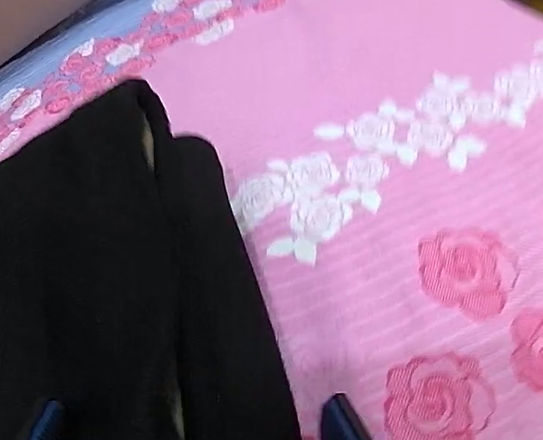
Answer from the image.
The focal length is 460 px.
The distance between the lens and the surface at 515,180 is 0.17 metres.
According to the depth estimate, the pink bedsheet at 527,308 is 0.14 metres from the camera.
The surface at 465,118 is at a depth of 0.21 metres.
